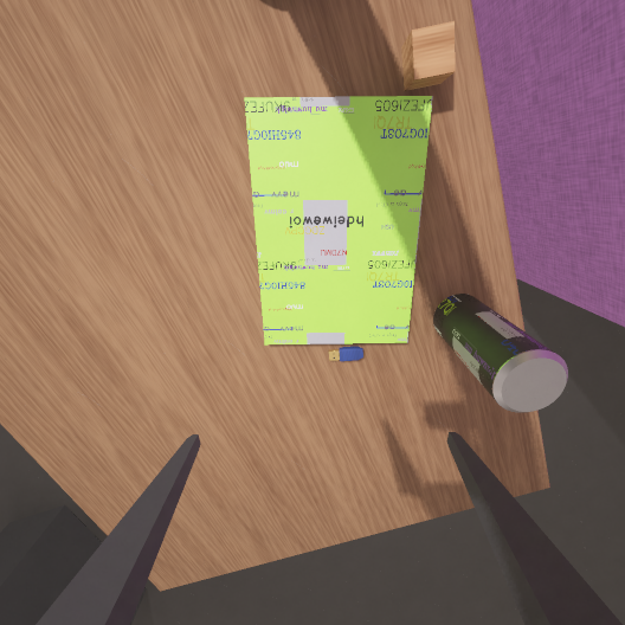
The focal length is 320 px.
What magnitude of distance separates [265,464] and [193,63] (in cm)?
44.1

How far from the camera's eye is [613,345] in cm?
137.7

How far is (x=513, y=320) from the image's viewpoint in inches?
13.66

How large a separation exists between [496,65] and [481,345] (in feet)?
2.881

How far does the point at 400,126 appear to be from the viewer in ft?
0.894

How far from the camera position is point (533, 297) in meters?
1.303

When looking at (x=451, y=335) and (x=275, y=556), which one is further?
(x=275, y=556)

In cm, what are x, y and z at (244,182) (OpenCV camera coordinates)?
(-6.3, -12.1, 30.0)

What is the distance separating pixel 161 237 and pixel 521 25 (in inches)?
33.62

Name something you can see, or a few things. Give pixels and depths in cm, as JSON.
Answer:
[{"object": "book", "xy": [337, 214], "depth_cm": 30.0}, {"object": "cube", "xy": [429, 56], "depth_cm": 23.8}, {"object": "can", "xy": [501, 354], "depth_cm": 22.7}, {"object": "plug", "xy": [346, 354], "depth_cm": 35.6}]

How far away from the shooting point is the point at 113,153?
0.961 ft

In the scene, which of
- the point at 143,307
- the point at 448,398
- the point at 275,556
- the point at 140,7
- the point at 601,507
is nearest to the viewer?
the point at 140,7

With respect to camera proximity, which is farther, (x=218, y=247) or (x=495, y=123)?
(x=495, y=123)

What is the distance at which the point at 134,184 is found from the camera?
30.2cm

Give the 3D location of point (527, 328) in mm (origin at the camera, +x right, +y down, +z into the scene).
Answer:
(929, 69, 1353)

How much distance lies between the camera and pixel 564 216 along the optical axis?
72.6 centimetres

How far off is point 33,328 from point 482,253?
1.596 ft

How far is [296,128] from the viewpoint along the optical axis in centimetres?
27.5
